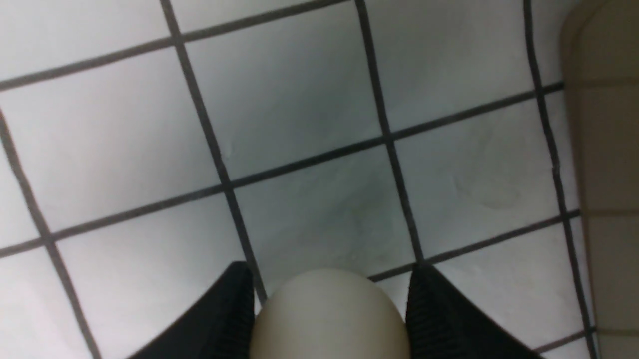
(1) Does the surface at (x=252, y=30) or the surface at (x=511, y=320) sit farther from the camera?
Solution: surface at (x=511, y=320)
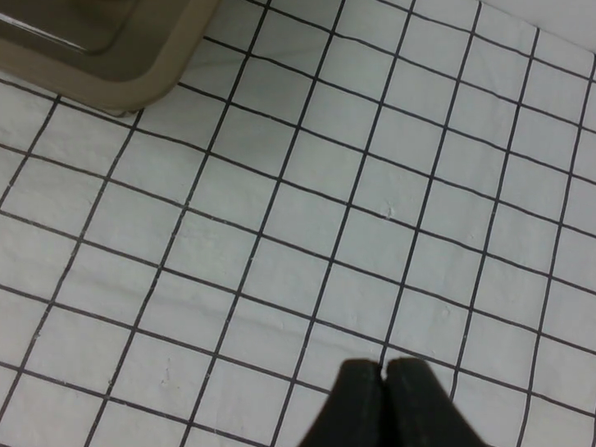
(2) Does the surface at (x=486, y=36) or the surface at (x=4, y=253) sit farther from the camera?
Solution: surface at (x=486, y=36)
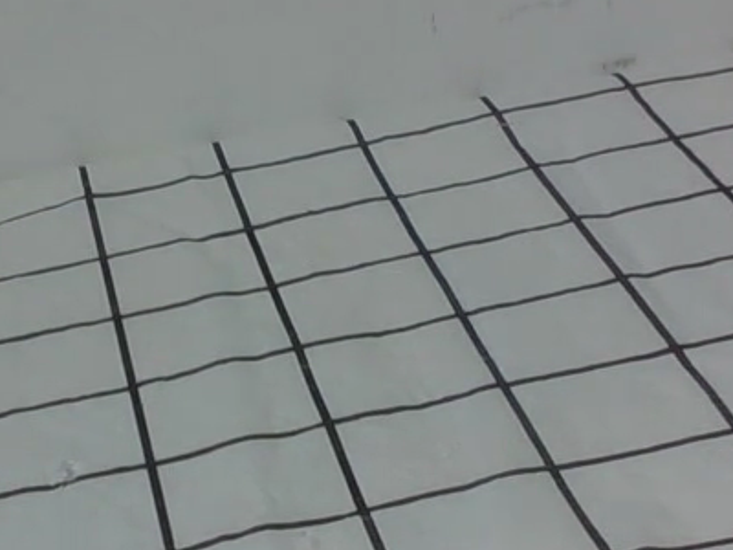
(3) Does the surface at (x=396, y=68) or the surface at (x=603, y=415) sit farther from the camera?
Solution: surface at (x=396, y=68)
